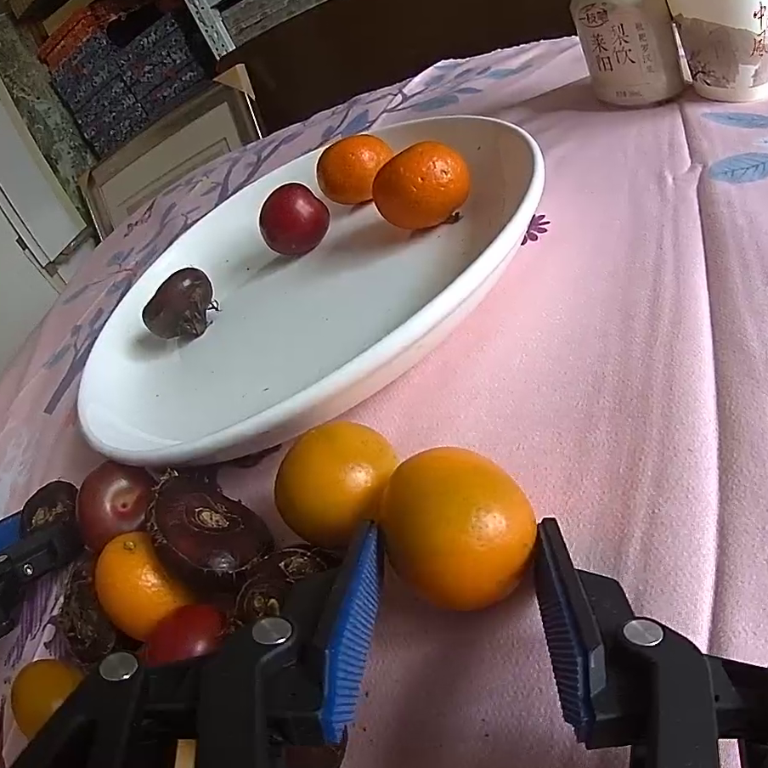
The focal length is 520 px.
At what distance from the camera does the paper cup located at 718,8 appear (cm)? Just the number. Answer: 20.7
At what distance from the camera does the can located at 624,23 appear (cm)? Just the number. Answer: 24.5
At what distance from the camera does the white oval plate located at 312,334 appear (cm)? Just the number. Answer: 22.1
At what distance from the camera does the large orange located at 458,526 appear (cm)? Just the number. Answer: 10.6
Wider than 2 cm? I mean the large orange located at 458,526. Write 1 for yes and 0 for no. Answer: 1
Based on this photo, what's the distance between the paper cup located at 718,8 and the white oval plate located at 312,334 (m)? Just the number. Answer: 0.287
